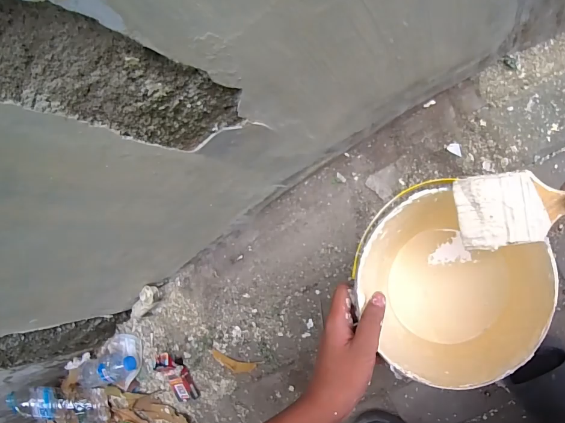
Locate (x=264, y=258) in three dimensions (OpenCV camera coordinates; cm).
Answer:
(-3.0, 7.7, 62.4)

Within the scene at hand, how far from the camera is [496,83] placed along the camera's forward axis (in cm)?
45.7

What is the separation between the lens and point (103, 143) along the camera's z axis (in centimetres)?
30.0

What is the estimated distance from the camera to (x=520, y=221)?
277 mm

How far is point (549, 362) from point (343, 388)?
303 mm

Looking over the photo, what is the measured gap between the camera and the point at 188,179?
431 millimetres

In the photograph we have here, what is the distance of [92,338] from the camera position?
0.700 meters

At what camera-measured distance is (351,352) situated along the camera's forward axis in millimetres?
323

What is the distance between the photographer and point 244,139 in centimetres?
40.5

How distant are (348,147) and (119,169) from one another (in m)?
0.338

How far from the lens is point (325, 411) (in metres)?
0.304

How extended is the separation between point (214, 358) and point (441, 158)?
0.540m

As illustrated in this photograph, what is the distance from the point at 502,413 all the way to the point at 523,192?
372 mm

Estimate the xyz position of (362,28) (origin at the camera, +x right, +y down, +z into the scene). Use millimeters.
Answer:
(63, -176, 318)

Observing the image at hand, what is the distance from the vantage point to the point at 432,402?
47.5cm

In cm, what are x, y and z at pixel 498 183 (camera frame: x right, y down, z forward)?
(18.7, -2.9, 28.8)
